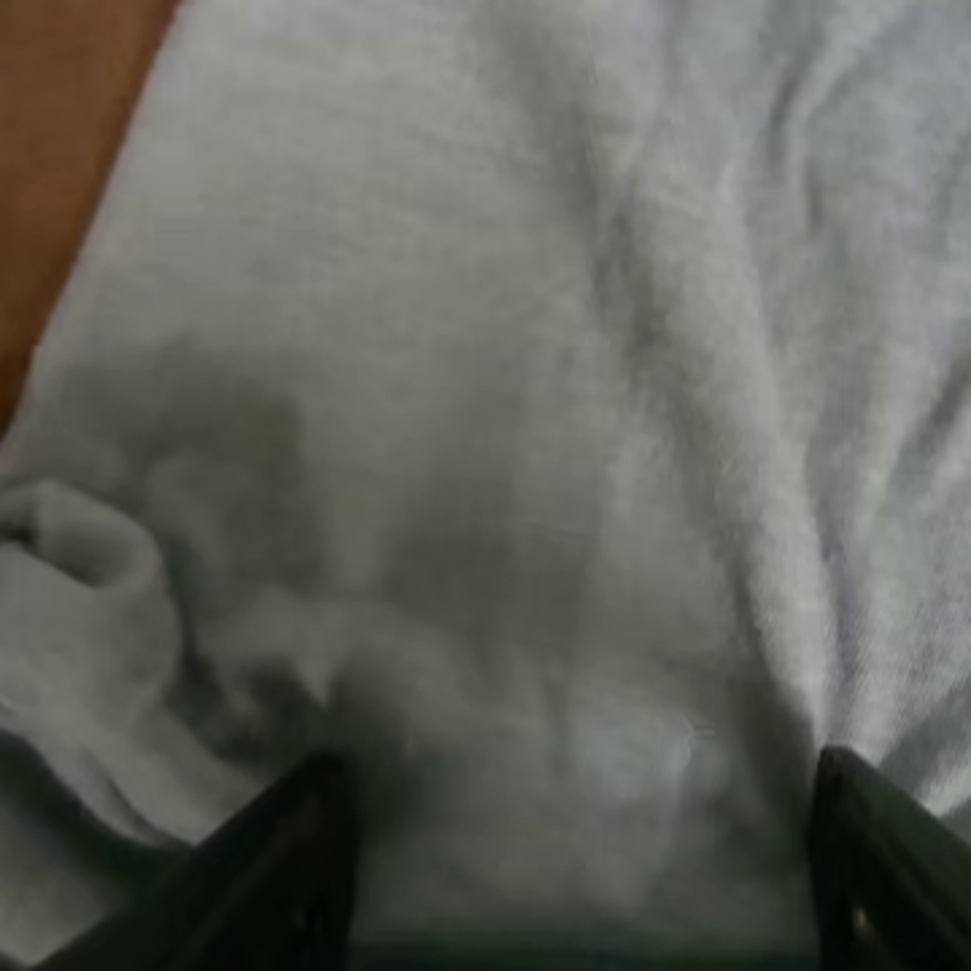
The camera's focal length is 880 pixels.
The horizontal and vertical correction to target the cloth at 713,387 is 1 centimeter to the right and 4 centimeters up.
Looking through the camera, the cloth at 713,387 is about 9 centimeters away.
